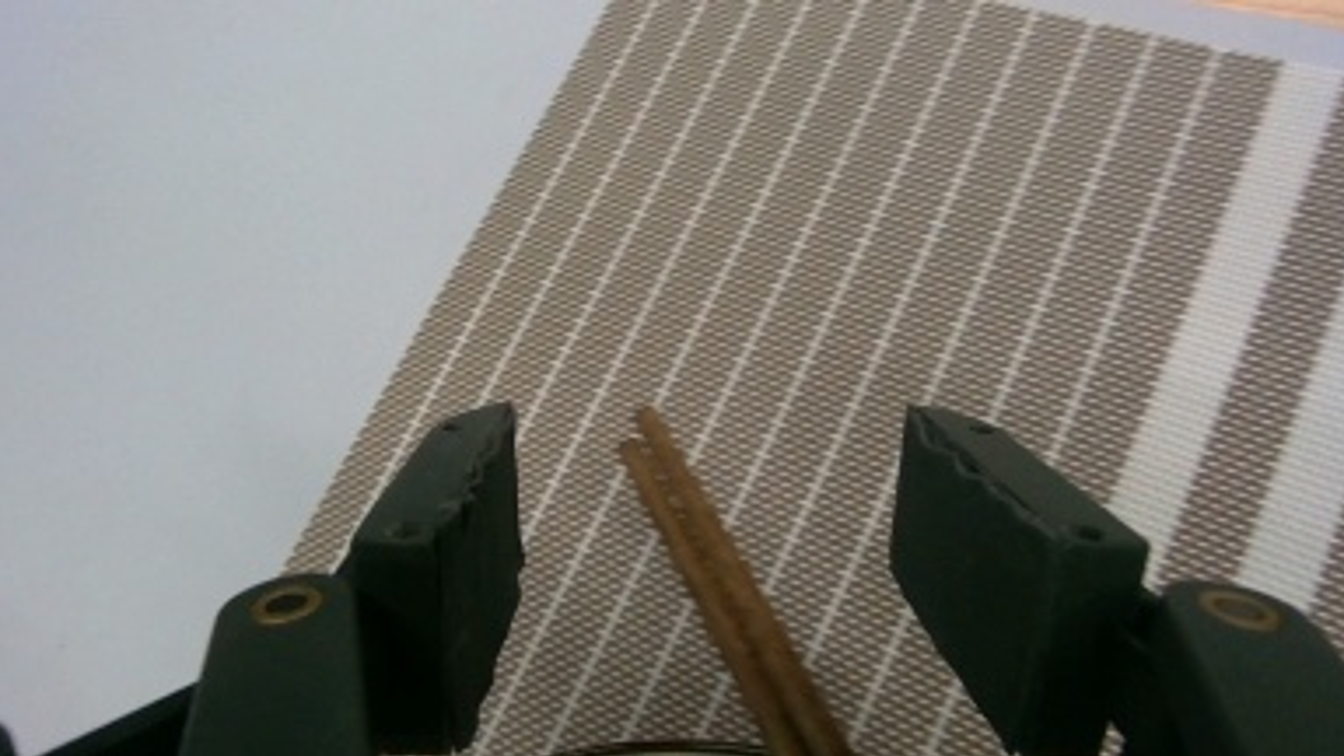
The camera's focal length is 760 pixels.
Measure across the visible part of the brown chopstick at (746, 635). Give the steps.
True size ≈ 1.2 cm
Opposite edges: (723, 649), (774, 619)
Size in pixels = √((774 - 723)² + (649 - 619)²) = 59 px
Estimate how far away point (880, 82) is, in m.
0.177
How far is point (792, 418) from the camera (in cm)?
16.0
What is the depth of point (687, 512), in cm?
15.9
